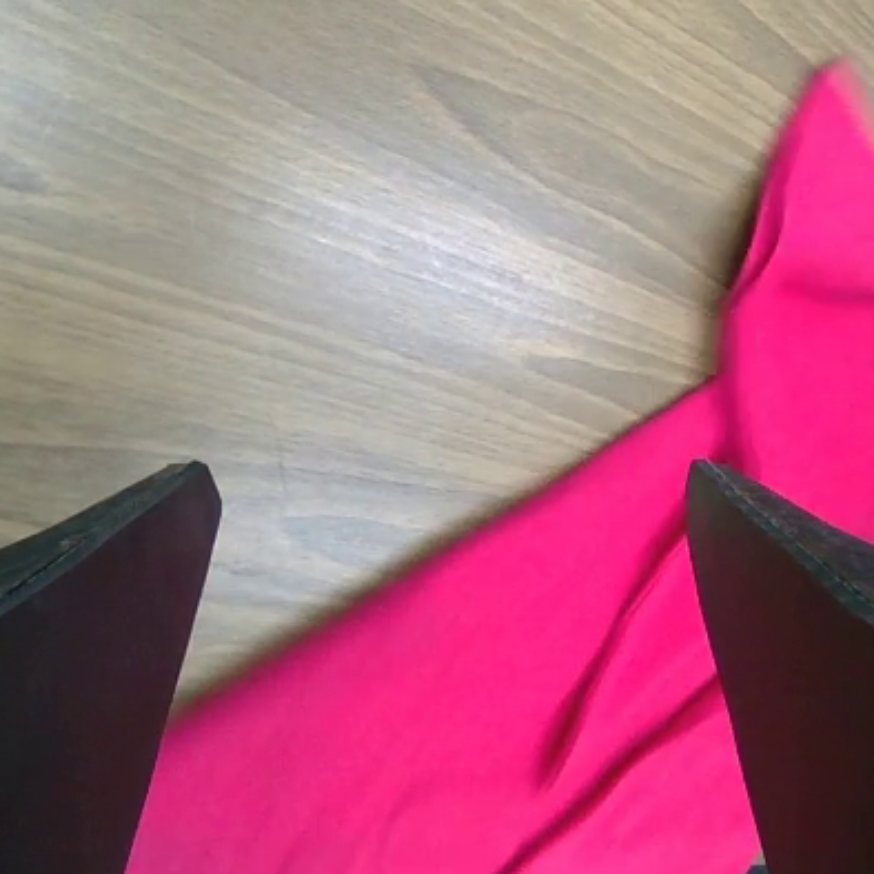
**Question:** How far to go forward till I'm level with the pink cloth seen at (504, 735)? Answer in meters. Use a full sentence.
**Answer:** The axial distance from the jaws to the pink cloth seen at (504, 735) is 0.014 m.

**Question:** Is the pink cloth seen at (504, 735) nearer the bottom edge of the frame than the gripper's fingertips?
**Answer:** Yes.

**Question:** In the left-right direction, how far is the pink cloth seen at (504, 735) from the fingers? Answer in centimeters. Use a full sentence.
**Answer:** The off-center distance of the pink cloth seen at (504, 735) from the gripper centerline is 1.3 cm to the right.

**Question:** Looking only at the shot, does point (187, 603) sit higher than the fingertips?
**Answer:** No.

